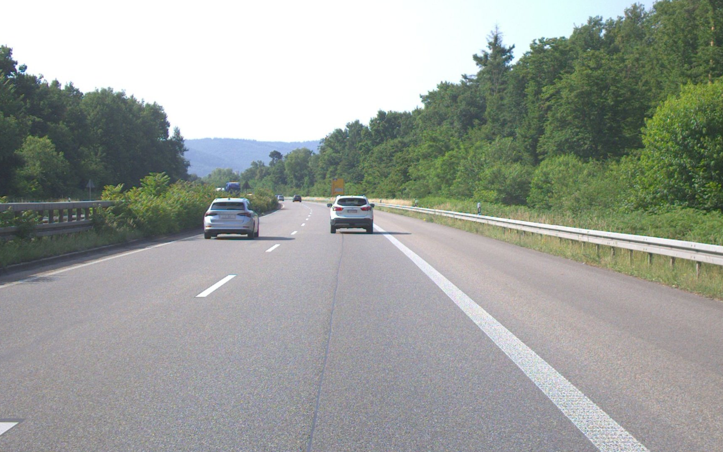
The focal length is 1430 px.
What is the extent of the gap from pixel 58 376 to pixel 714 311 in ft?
33.9

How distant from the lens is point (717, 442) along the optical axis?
9170mm

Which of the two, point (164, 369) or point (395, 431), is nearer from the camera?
point (395, 431)

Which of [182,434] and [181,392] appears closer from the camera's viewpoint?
[182,434]

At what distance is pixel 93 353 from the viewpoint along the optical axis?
1404 centimetres

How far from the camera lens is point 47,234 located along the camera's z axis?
32.9m

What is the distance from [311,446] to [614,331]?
8304mm

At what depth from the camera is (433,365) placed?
13.2m

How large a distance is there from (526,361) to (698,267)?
508 inches

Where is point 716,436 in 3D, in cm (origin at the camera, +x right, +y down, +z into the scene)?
(231, 136, 933)

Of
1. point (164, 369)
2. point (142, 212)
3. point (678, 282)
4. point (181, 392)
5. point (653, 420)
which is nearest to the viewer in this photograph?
point (653, 420)

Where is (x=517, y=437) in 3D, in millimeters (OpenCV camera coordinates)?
(992, 1339, 9129)

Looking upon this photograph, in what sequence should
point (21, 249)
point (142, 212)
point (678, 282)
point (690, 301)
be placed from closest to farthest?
point (690, 301) < point (678, 282) < point (21, 249) < point (142, 212)

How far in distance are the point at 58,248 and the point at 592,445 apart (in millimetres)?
24908

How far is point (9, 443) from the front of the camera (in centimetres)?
886

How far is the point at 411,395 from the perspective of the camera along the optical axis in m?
11.0

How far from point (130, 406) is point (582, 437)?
3.31 metres

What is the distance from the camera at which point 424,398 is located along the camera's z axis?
11107mm

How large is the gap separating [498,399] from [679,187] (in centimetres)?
2844

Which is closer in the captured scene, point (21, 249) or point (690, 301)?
point (690, 301)

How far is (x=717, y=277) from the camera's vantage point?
23220mm

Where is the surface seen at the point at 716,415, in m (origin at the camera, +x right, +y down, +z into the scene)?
(2.55, 1.35, 10.28)

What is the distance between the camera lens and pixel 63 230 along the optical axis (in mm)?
36283
